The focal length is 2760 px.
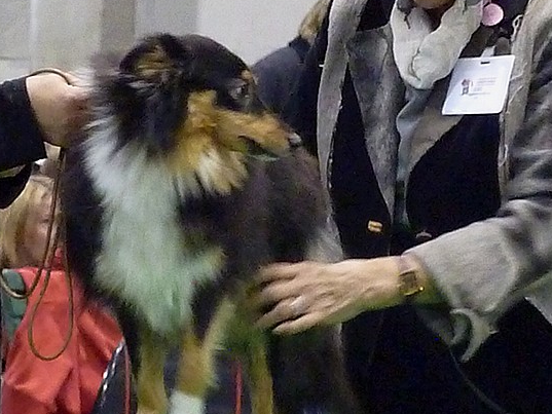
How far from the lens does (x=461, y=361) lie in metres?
3.56

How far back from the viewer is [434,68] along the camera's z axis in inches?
142

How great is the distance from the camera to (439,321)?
3451 millimetres

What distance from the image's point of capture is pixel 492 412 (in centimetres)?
363

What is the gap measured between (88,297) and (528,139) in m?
0.60

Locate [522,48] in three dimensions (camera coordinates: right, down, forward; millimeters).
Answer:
(313, -201, 3504)

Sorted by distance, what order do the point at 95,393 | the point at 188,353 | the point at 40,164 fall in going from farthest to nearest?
the point at 95,393, the point at 40,164, the point at 188,353

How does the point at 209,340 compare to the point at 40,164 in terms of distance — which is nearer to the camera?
the point at 209,340

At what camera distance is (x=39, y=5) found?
1299 cm

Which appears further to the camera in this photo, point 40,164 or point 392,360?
point 40,164

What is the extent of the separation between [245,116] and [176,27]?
9.80 meters

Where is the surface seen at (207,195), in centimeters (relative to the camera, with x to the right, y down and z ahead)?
(-8, -1, 317)

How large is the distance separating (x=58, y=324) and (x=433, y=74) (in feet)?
8.81

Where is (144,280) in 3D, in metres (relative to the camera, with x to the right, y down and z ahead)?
(-0.15, 0.09, 3.19)

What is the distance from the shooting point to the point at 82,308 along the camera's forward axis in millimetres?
3519

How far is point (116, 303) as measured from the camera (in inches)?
129

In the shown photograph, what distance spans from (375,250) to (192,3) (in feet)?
31.0

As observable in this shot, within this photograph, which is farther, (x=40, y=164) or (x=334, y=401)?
(x=40, y=164)

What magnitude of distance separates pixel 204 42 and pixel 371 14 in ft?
1.96

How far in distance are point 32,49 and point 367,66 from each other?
9498mm

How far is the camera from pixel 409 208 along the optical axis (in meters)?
3.63

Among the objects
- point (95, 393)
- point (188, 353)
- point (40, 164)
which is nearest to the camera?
point (188, 353)

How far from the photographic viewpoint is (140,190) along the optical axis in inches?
125
